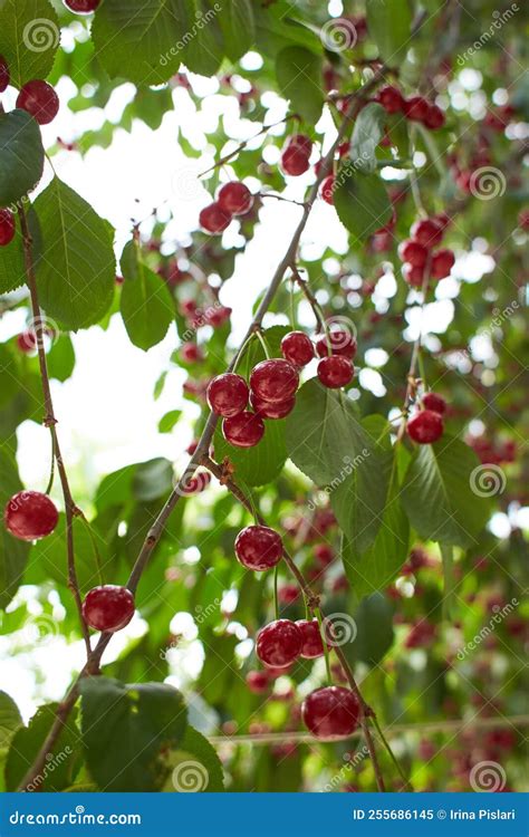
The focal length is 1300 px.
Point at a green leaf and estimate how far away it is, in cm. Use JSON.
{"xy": [73, 258], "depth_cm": 47.3}
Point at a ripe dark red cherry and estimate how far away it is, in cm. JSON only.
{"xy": [330, 712], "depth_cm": 45.2}
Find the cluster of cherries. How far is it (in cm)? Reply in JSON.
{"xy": [277, 384], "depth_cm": 46.1}
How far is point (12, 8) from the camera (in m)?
0.443
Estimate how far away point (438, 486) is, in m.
0.531
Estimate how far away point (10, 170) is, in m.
0.414
